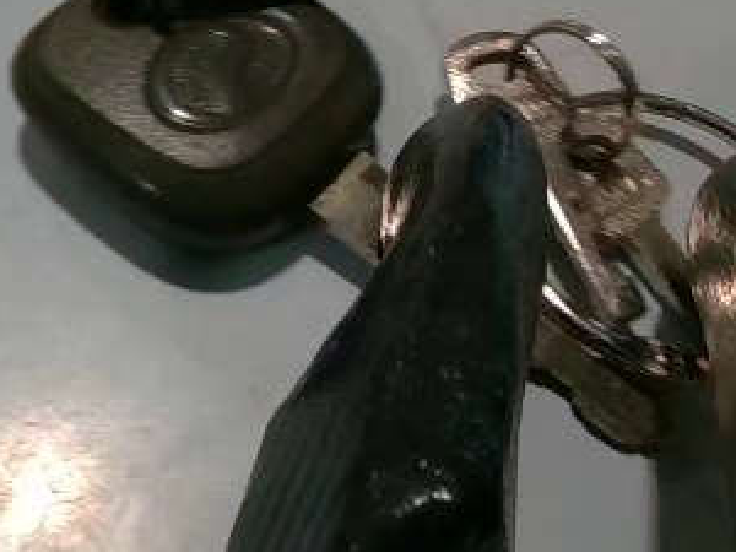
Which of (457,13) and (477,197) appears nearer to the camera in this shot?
(477,197)

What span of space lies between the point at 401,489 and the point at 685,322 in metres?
0.062

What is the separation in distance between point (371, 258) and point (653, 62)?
0.187 ft

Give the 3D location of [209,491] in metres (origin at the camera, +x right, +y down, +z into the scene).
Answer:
(-0.014, 0.019, 0.096)

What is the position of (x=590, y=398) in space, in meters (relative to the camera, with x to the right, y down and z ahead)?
(0.024, 0.013, 0.107)

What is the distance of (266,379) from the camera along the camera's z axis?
4.03 inches

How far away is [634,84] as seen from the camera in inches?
5.27

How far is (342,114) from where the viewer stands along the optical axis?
0.106 meters

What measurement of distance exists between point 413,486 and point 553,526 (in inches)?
1.51

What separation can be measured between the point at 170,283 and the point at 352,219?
0.019 meters

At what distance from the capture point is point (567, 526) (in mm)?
97

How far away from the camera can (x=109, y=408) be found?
0.098 m

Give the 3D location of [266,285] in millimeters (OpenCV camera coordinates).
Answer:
(-10, 1, 108)

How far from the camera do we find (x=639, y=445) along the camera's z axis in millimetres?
105

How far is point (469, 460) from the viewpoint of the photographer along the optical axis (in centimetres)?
6.4

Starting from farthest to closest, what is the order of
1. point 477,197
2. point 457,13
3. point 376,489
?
point 457,13
point 477,197
point 376,489

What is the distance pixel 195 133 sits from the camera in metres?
0.101

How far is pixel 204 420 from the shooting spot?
0.099 m

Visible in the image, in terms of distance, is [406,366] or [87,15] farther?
[87,15]

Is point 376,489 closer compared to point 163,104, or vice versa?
point 376,489

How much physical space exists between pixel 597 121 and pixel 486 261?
0.168 ft

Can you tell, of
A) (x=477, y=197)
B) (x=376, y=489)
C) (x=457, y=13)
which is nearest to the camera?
(x=376, y=489)

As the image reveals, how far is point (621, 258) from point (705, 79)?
38mm
